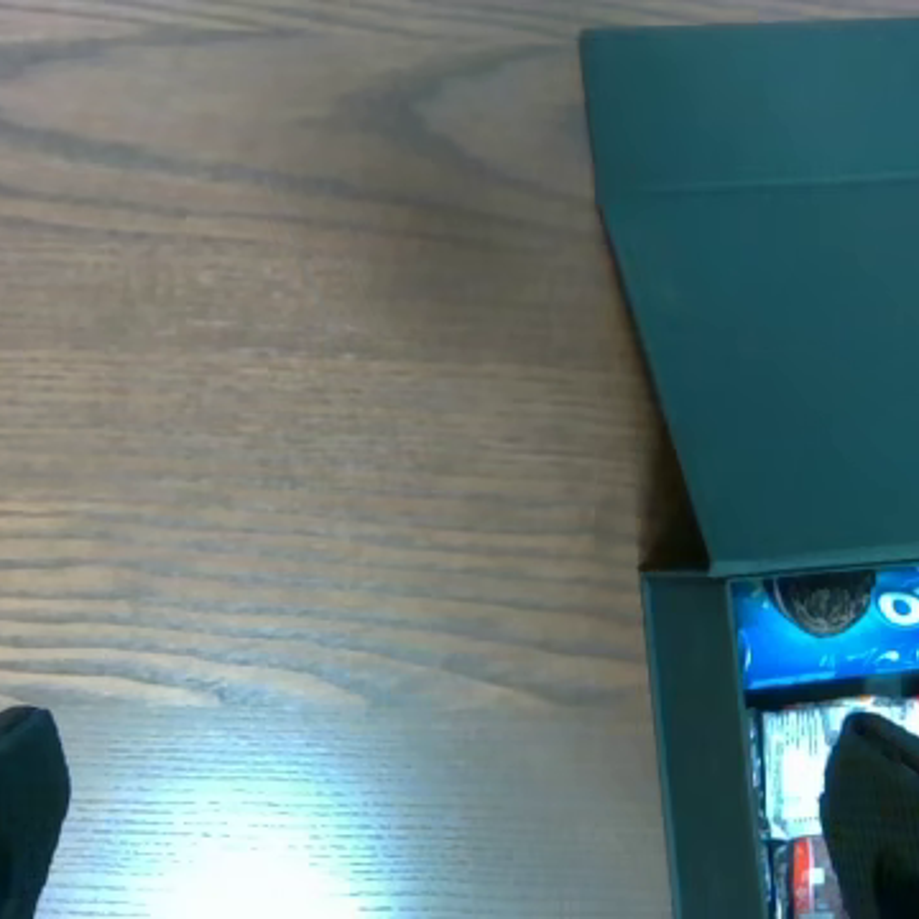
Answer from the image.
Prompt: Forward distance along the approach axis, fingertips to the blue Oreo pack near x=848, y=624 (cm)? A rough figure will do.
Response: 17 centimeters

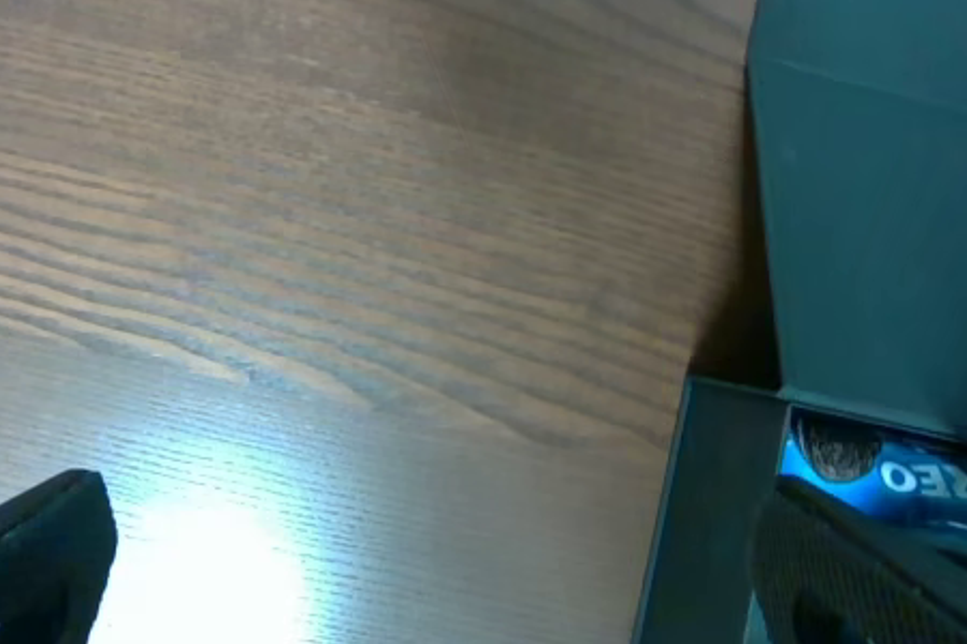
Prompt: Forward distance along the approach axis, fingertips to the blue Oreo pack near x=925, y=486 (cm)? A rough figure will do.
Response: 16 centimeters

